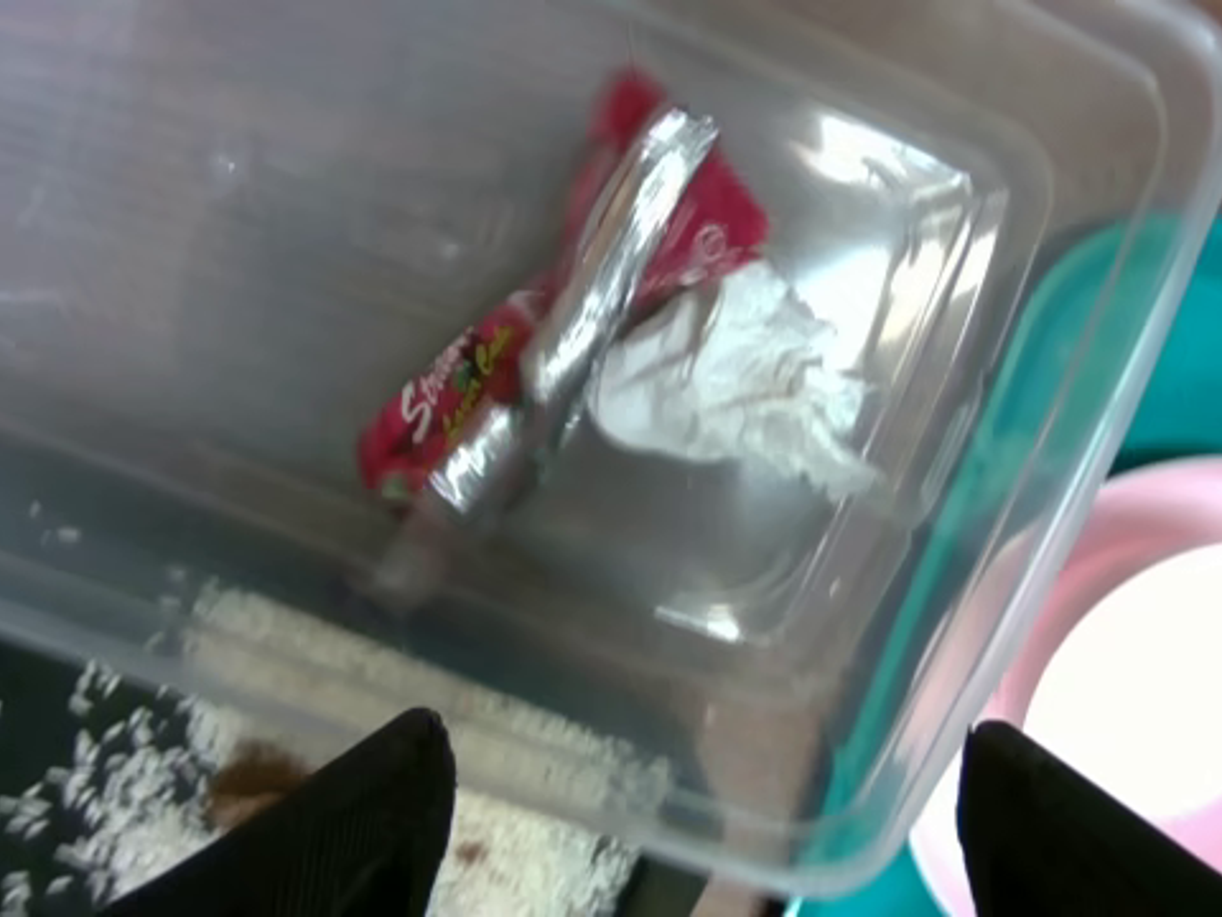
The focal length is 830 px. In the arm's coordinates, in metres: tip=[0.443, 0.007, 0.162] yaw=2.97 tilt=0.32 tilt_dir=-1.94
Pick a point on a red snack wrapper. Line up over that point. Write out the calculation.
Red snack wrapper: pixel (716, 225)
Going straight down, the gripper lands at: (673, 497)
Gap right in the image: about 0.010 m
Gap up in the image: about 0.076 m
Image right, in the arm's axes = (cos(yaw), sin(yaw)) = (cos(2.97), sin(2.97)) = (-0.985, 0.171)
Image up, in the arm's axes = (-sin(yaw), cos(yaw)) = (-0.171, -0.985)
Move = gap right * image right + gap up * image up = 0.010 * (-0.985, 0.171) + 0.076 * (-0.171, -0.985) = (-0.023, -0.073) m
Target = tip + move = (0.443, 0.007) + (-0.023, -0.073) = (0.420, -0.066) m
Length of the move = sqrt((-0.023)^2 + (-0.073)^2) = 0.077 m
Lined up to begin with (within 0.02 m)? 0.077 >= 0.02, so no
